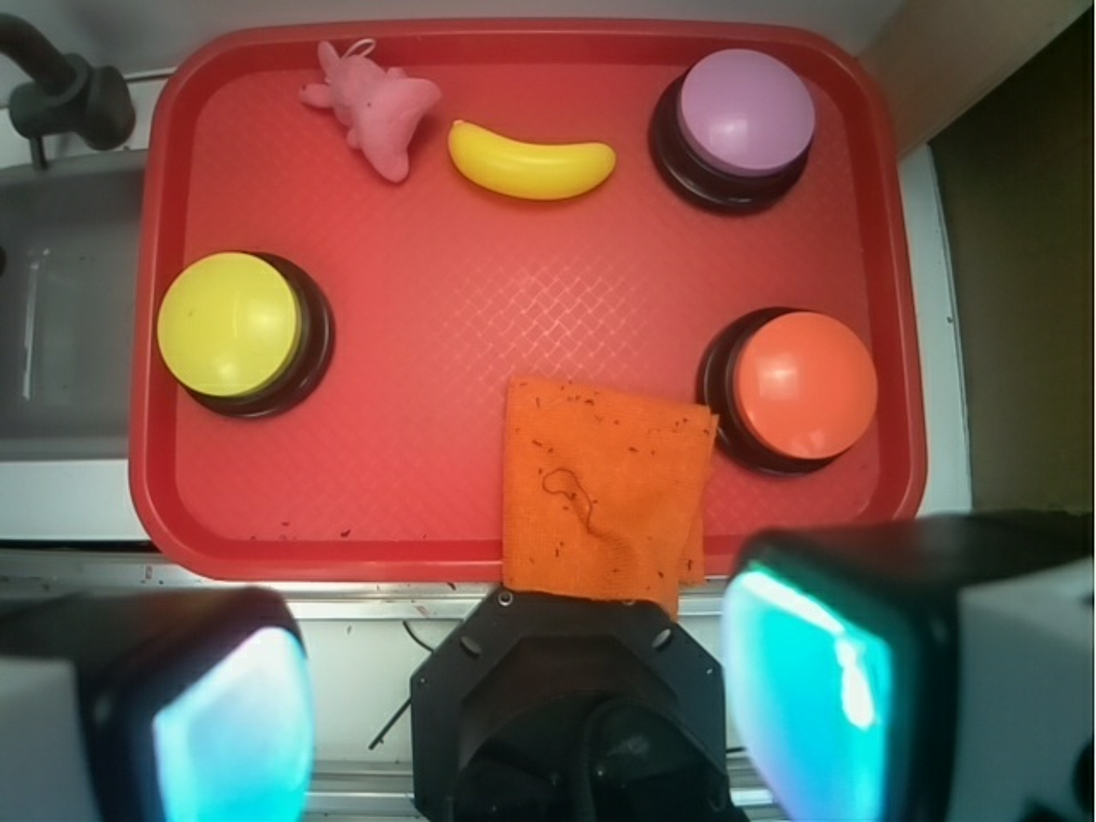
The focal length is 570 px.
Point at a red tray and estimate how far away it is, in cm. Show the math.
Location: (427, 375)
Edge pixels: (137, 301), (911, 301)
Size in the image = 911 - 137 = 774 px
Actual size ≈ 41.3 cm
Depth = focal length × actual size / size in the image = 570 × 41.3 / 774 = 30.4 cm
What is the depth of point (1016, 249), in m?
0.28
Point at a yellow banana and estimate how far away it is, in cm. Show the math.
Location: (530, 163)
Edge pixels: (451, 153), (605, 178)
Size in the image = √((605 - 451)² + (178 - 153)²) = 156 px
Actual size ≈ 8.2 cm
Depth = focal length × actual size / size in the image = 570 × 8.2 / 156 = 30.0 cm
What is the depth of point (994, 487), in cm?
29.7
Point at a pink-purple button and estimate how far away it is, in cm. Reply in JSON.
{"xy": [747, 119], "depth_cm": 27.2}
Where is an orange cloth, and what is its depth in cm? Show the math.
Location: (603, 490)
Edge pixels: (594, 597), (613, 391)
Size in the image = √((613 - 594)² + (597 - 391)²) = 207 px
Actual size ≈ 10.0 cm
Depth = focal length × actual size / size in the image = 570 × 10.0 / 207 = 27.5 cm
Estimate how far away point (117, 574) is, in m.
0.30
